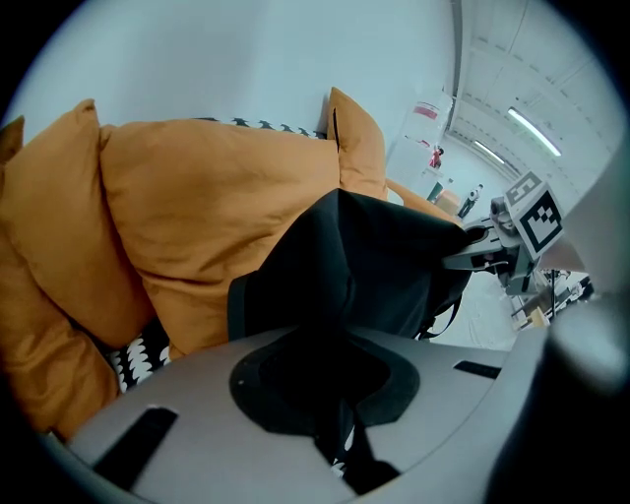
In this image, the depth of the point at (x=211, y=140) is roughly 14.5 cm.
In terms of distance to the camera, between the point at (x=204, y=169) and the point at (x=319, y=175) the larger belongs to the point at (x=319, y=175).
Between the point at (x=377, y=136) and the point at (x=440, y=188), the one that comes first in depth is the point at (x=377, y=136).
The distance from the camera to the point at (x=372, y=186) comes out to 48.6 cm.
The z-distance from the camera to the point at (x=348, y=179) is 44.2 cm.
